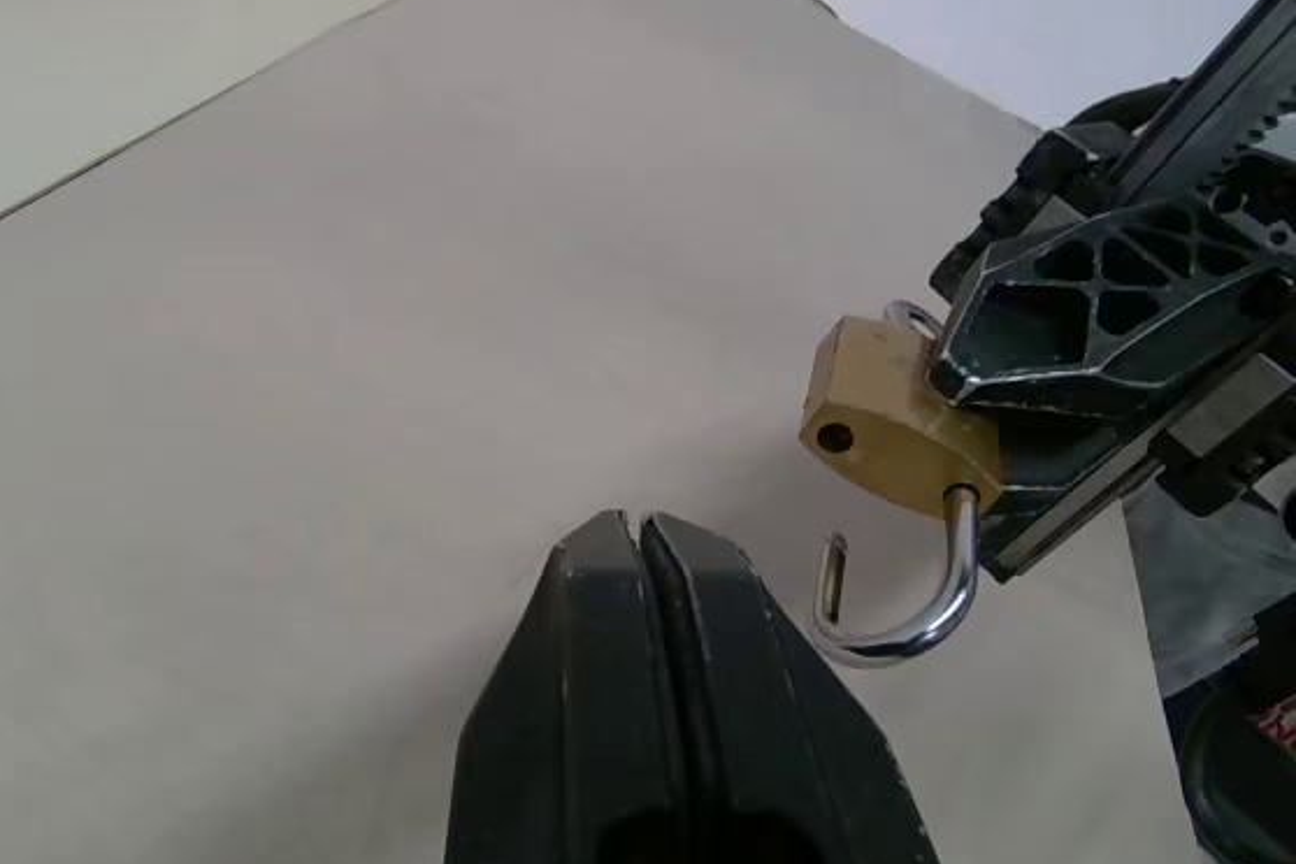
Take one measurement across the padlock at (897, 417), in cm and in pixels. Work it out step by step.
Actual size ≈ 2.9 cm
Endpoints: (819, 351), (992, 498)
Size in pixels = √((992 − 819)² + (498 − 351)²) = 227 px
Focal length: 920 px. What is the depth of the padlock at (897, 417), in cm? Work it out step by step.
Distance = focal length × actual size / size in pixels = 920 × 2.9 / 227 = 11.8 cm
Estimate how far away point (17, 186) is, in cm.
22.8
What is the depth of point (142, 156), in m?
0.27
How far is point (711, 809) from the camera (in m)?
0.06
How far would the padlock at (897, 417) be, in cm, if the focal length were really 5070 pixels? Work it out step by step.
Distance = focal length × actual size / size in pixels = 5070 × 2.9 / 227 = 64.8 cm
